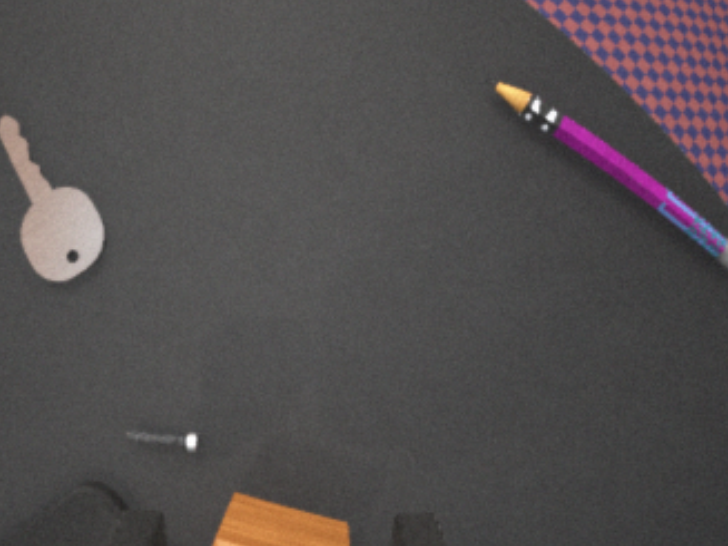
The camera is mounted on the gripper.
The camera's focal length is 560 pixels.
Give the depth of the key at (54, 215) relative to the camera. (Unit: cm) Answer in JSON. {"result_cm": 14.6}
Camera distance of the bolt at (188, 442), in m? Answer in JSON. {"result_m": 0.145}
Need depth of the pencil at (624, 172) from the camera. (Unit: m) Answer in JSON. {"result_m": 0.155}
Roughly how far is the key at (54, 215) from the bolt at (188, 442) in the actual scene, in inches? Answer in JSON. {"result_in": 3.0}
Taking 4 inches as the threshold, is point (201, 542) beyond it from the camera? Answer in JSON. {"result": true}
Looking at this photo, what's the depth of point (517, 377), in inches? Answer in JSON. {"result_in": 6.2}
